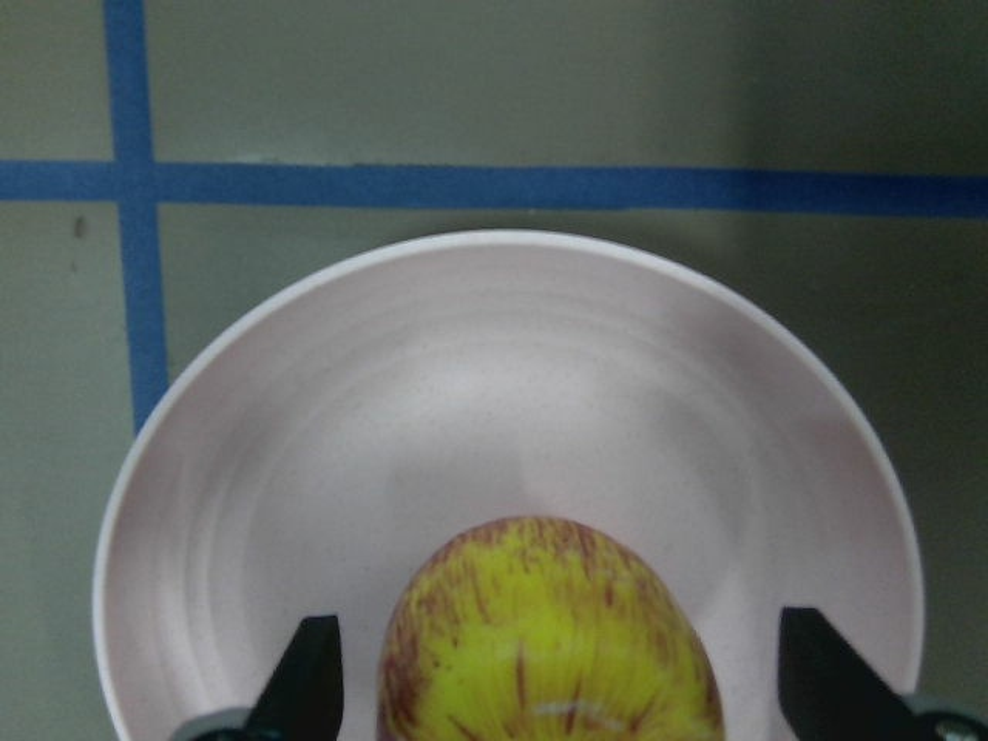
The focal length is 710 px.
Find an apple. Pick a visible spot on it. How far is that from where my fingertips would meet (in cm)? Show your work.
Where the fingertips would meet: at (553, 629), depth ≈ 16.0 cm
Apple: at (533, 632), depth ≈ 12.7 cm
Forward = object depth - fingertip depth = 12.7 - 16.0 = -3.3 cm
Right of the fingertips ≈ -0.6 cm
Down from the fingertips ≈ -1.1 cm
Total distance = √(forward² + right² + down²) = √((-3.3)² + (-0.6)² + (-1.1)²) = 3.5 cm
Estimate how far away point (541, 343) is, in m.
0.176
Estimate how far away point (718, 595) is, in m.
0.193
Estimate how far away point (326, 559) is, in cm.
19.1
